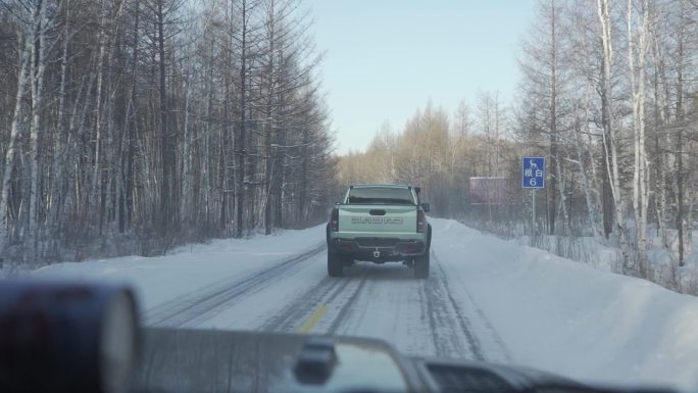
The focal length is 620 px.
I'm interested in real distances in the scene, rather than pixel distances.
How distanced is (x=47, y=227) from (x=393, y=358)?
70.7ft

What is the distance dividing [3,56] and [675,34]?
23.6 m

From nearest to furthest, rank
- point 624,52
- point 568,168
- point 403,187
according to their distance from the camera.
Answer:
point 403,187
point 624,52
point 568,168

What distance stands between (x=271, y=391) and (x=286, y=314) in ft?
22.0

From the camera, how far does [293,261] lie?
58.8 feet

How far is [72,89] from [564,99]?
74.3 feet

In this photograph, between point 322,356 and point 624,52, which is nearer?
point 322,356

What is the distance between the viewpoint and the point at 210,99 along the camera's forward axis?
34.9 meters

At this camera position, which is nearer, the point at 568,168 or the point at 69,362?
the point at 69,362

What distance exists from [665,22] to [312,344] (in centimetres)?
2571

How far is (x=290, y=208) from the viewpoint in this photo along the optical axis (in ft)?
174

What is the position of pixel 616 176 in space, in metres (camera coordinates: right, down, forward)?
(9.63, -0.73, 22.11)

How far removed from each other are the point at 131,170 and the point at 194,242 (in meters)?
8.71

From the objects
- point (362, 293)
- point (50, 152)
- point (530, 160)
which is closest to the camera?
point (362, 293)

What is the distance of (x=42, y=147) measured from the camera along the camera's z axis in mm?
26328

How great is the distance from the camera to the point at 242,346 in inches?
133

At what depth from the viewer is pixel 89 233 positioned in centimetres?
2034

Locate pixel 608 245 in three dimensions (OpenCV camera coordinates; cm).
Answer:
(1210, 228, 2866)

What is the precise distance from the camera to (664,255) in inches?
1017

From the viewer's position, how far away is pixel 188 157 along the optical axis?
105 feet

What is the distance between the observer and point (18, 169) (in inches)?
1052

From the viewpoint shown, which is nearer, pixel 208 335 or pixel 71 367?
pixel 71 367

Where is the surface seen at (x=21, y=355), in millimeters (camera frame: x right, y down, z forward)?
(-721, 351, 1355)
